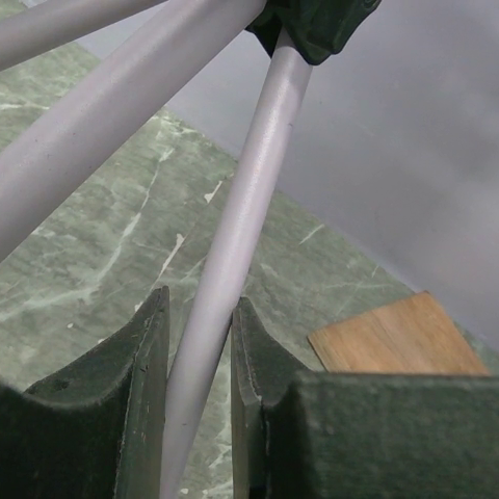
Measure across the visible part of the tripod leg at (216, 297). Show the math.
Actual span ≈ 13.5 cm
Opposite edges: (162, 469), (295, 50)
Span in the image = √((295 − 162)² + (469 − 50)²) = 440 px
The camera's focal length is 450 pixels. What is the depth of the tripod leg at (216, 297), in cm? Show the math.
Distance from the camera = focal length × actual span ÷ span in the image = 450 × 13.5 ÷ 440 = 13.8 cm
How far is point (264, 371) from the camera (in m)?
0.083
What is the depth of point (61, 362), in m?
0.262
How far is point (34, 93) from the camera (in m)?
0.397
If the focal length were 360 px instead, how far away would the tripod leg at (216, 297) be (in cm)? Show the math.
Distance from the camera = focal length × actual span ÷ span in the image = 360 × 13.5 ÷ 440 = 11.0 cm
